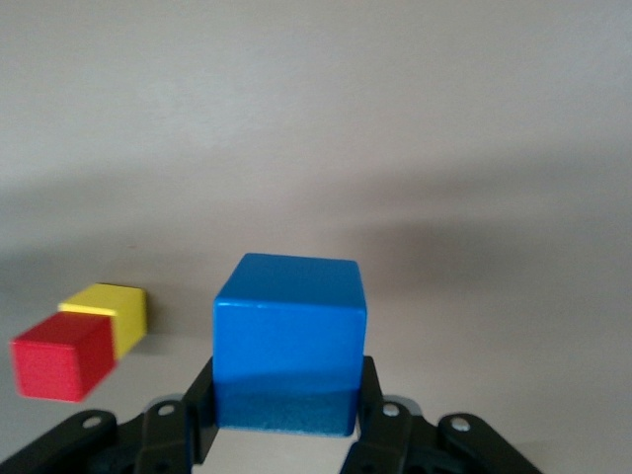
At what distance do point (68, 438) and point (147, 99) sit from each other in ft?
0.941

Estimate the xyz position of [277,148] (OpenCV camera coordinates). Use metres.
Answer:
(-0.034, -0.075, 0.320)

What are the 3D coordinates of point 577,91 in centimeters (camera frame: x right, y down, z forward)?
(19.8, -11.3, 29.0)

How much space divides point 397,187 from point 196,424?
247 mm

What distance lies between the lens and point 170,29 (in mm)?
301

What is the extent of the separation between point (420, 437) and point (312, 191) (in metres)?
0.243

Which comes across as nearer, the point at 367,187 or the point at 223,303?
the point at 223,303

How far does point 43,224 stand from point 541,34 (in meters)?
0.452

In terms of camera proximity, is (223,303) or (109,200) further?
(109,200)

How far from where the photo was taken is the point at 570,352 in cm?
34.8

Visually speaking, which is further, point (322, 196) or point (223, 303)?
point (322, 196)

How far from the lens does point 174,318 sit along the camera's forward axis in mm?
372

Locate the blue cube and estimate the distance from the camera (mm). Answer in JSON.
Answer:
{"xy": [288, 341], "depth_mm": 127}

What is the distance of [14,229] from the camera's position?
0.359 meters

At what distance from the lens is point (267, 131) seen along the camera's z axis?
1.040 feet

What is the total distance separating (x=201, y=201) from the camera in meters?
0.338

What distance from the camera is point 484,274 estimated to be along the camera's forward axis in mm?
334

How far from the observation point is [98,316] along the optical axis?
12.37 inches
